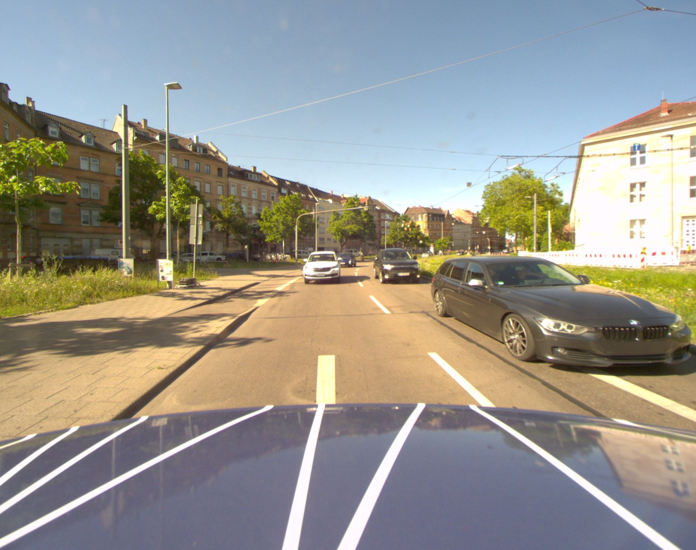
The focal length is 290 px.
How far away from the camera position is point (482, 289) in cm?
587

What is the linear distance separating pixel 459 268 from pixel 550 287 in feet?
5.39

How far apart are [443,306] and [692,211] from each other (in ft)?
118

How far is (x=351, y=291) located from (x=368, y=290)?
2.50ft

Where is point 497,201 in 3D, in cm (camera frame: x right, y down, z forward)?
(2920, -1485, 6077)

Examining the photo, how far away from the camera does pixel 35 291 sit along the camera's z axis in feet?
26.3

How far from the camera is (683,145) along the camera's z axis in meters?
28.5

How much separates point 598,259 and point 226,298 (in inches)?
991

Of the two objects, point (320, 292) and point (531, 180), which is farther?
point (531, 180)

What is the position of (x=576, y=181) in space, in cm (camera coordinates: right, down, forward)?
(3586, -1507, 4948)

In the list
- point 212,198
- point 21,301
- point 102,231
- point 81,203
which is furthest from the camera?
point 212,198

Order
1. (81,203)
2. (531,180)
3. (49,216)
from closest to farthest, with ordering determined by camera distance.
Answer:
(49,216), (81,203), (531,180)

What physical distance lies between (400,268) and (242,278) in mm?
10283

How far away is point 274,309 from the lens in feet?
29.8

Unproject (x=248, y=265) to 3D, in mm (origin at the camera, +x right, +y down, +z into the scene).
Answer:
(-11061, -1038, 31317)

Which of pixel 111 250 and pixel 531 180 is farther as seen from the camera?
pixel 531 180

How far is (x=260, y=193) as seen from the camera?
196 feet

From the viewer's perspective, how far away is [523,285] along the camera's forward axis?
5919 millimetres

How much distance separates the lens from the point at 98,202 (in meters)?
36.5

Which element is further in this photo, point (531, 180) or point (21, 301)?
point (531, 180)

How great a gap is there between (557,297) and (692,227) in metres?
36.8

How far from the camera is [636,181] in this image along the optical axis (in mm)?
30258

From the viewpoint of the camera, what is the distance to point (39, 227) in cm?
3176
